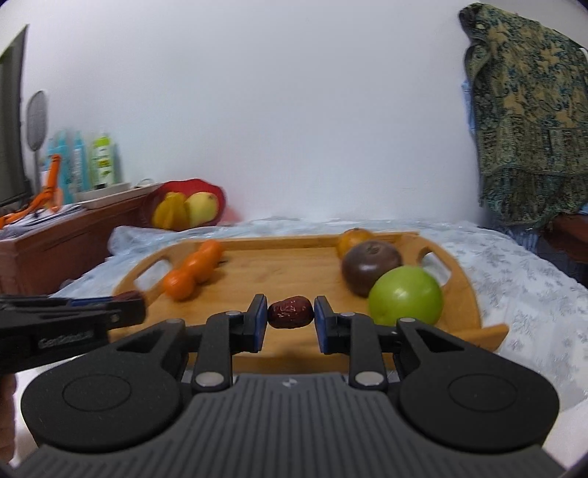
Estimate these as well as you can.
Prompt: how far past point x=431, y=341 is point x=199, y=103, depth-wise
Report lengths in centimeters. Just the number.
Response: 62.3

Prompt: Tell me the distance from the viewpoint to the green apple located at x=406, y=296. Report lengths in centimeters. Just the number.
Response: 17.5

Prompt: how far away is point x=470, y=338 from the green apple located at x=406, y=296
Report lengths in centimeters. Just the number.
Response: 6.4

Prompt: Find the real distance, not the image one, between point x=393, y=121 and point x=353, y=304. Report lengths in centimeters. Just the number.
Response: 57.3

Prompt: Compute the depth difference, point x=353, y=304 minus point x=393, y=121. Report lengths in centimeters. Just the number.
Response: -38.8

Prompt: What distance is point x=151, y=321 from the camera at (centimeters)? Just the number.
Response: 24.4

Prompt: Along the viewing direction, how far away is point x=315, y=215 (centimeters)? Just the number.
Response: 75.0

